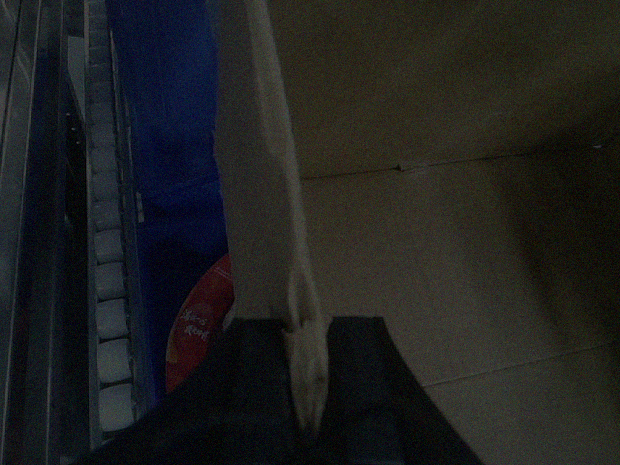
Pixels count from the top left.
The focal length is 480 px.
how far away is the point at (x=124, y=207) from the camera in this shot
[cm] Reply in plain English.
Its depth is about 50 centimeters.
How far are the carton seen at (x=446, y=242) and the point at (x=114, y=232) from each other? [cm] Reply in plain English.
I'd say 32 centimeters.
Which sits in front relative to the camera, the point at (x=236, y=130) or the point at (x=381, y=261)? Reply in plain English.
The point at (x=236, y=130), by the look of it.
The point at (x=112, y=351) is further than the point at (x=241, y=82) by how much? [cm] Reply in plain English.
29 centimeters.
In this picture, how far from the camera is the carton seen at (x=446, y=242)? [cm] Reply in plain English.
It's roughly 34 centimeters from the lens.
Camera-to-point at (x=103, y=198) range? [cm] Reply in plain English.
Maybe 51 centimeters.
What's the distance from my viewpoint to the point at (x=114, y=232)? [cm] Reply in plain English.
Somewhere near 48 centimeters.
